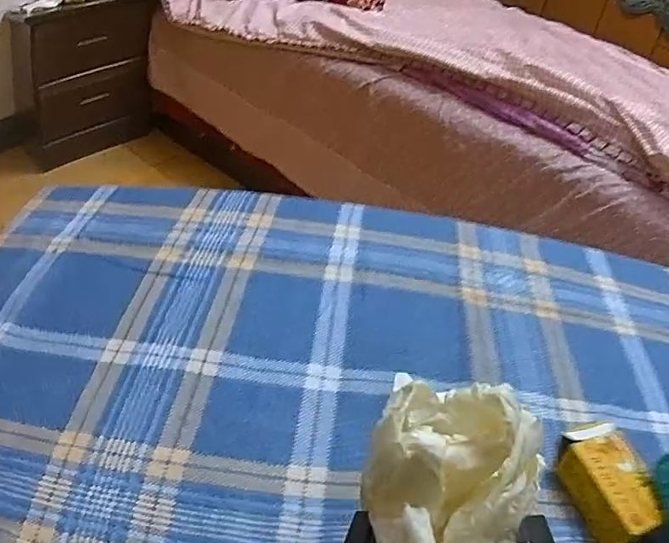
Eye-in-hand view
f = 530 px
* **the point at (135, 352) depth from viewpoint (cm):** 20.1
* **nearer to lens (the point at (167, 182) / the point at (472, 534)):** point at (472, 534)
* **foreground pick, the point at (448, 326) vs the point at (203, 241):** point at (448, 326)
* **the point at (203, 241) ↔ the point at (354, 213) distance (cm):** 8.6
